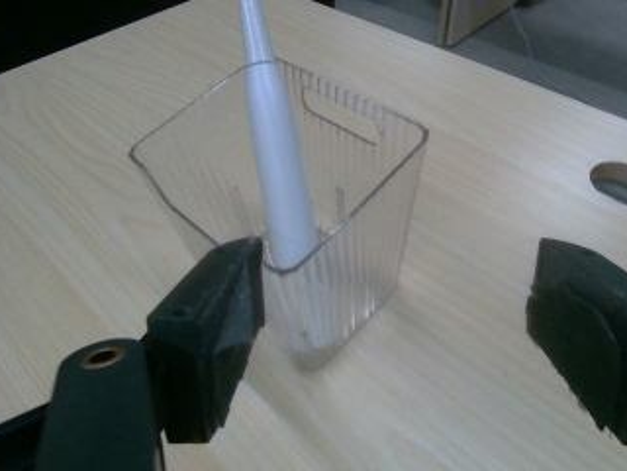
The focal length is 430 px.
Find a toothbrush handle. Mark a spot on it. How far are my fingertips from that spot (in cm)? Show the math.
Where the fingertips would meet: at (391, 260), depth ≈ 11.2 cm
Toothbrush handle: at (277, 167), depth ≈ 20.7 cm
Forward = object depth − fingertip depth = 20.7 − 11.2 = 9.5 cm
Right of the fingertips ≈ -4.8 cm
Down from the fingertips ≈ -3.9 cm
Total distance = √(forward² + right² + down²) = √(9.5² + (-4.8)² + (-3.9)²) = 11.3 cm
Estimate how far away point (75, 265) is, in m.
0.281
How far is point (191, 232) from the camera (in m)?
0.199
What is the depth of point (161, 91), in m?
0.409
